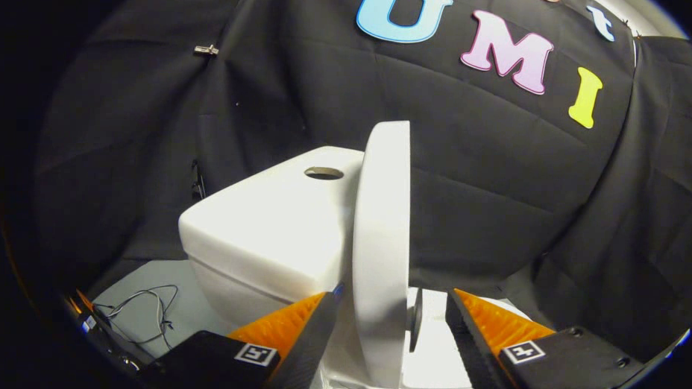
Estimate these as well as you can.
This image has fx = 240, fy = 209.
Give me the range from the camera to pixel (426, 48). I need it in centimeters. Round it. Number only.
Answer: 63
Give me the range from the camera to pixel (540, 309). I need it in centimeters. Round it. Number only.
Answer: 78
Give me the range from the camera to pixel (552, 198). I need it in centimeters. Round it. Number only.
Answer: 74
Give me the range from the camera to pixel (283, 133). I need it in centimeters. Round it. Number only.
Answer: 81
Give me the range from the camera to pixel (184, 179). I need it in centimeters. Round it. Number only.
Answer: 90
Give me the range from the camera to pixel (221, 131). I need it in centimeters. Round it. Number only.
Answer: 84
